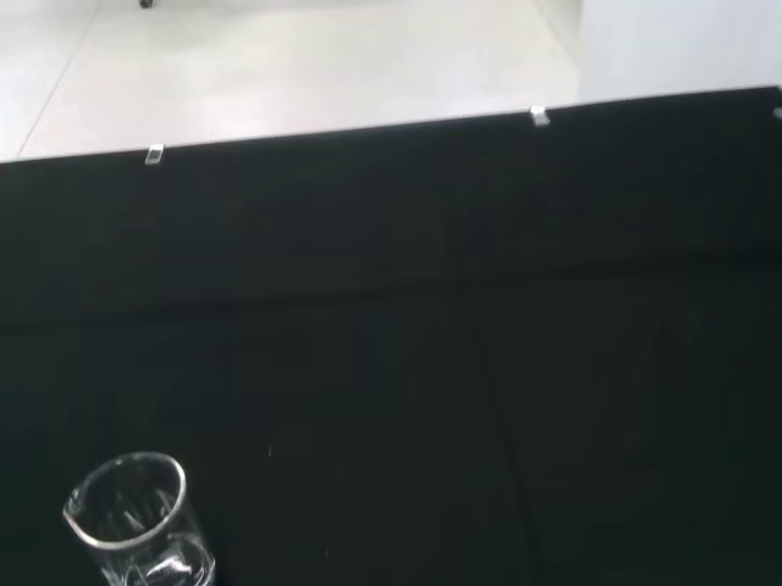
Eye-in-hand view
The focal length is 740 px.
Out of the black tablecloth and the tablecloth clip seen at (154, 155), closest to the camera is the black tablecloth.
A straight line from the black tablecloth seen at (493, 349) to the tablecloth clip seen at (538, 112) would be 464 millimeters long.
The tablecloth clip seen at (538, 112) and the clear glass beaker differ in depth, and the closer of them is the clear glass beaker.
